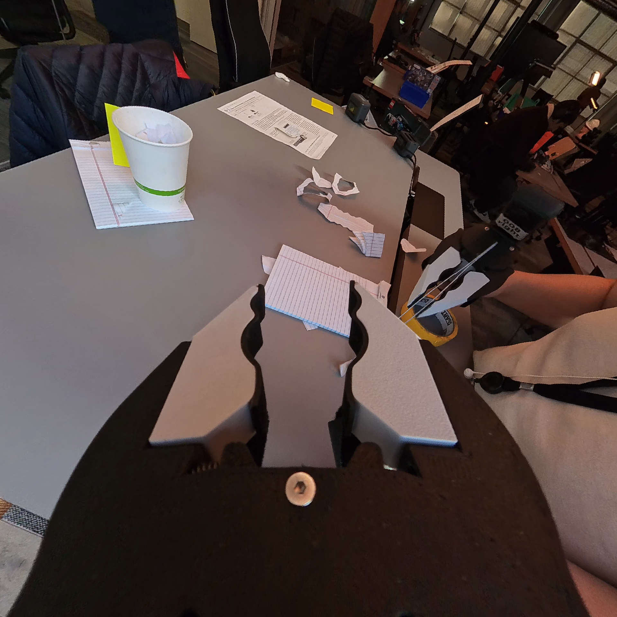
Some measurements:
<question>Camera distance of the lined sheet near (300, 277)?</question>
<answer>approximately 41.8 cm</answer>
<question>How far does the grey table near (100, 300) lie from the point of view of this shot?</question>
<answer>approximately 30.3 cm</answer>
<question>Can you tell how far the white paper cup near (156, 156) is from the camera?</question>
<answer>approximately 32.7 cm</answer>
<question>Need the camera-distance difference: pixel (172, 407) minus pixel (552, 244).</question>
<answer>approximately -183.1 cm</answer>
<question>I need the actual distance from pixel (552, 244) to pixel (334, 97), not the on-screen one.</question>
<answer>approximately 281.6 cm</answer>
